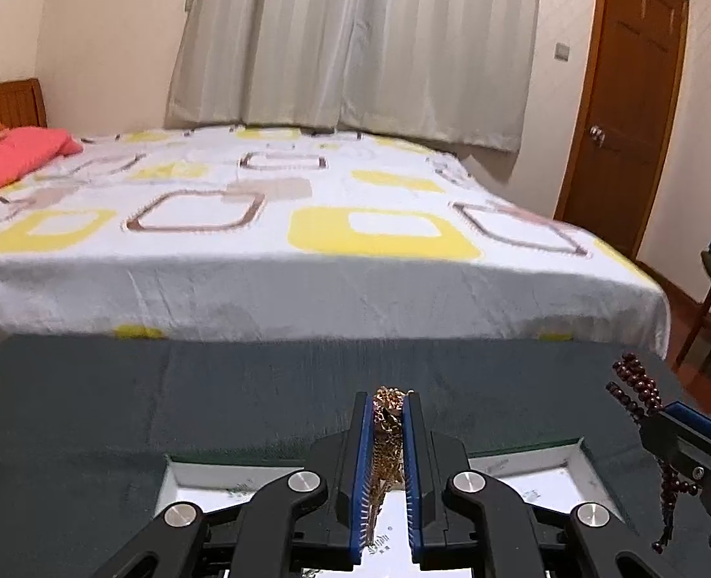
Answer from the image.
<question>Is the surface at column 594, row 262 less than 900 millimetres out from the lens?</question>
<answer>yes</answer>
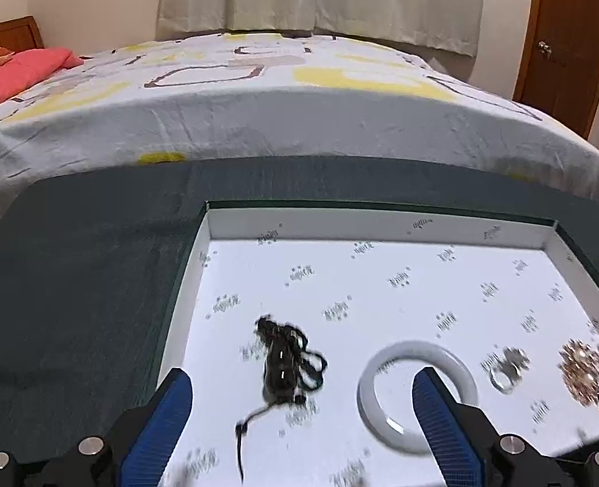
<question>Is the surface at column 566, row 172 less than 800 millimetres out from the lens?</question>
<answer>yes</answer>
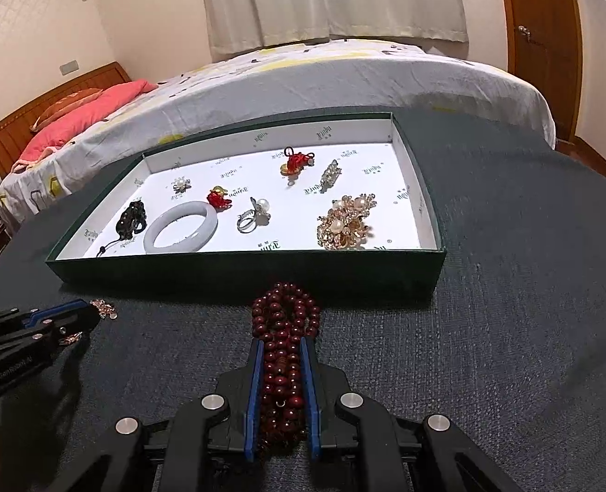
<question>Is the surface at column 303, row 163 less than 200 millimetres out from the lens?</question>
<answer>no</answer>
